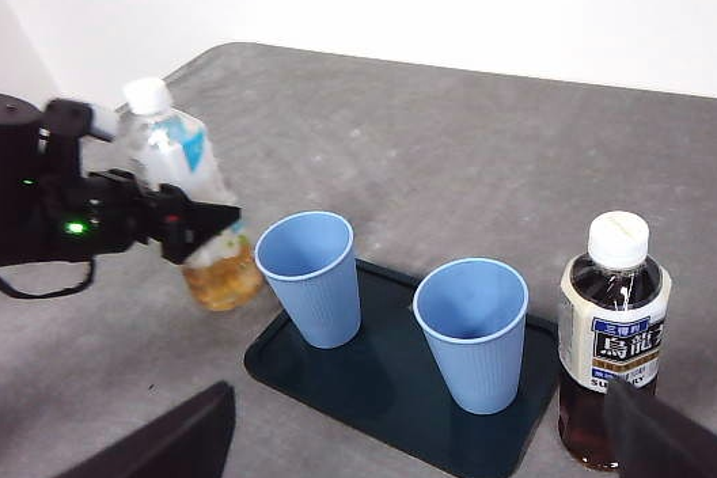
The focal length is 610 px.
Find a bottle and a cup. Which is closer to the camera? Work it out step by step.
Bottle: pixel (615, 288), depth ≈ 34.0 cm
Cup: pixel (470, 302), depth ≈ 48.7 cm
Depths: 34.0 < 48.7
Closer to the camera: bottle
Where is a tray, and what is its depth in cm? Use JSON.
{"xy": [379, 383], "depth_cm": 52.2}
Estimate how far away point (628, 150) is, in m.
0.715
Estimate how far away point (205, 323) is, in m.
0.607
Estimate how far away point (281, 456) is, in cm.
49.0
